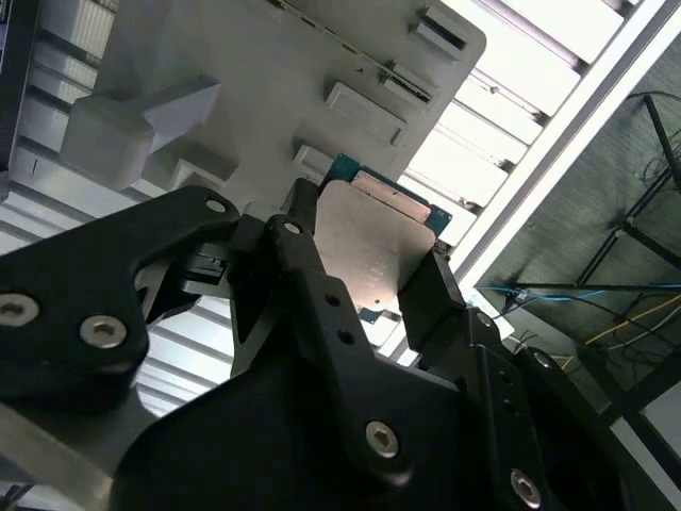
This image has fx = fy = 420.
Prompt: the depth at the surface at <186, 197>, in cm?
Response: approx. 10.6 centimetres

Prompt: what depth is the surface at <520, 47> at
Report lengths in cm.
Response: approx. 28.2 centimetres

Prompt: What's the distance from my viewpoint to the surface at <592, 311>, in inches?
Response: approx. 51.7 inches

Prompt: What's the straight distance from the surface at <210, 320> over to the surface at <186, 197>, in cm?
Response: approx. 29.9 centimetres

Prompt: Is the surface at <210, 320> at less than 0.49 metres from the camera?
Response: yep

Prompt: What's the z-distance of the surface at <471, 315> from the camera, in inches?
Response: approx. 4.8 inches

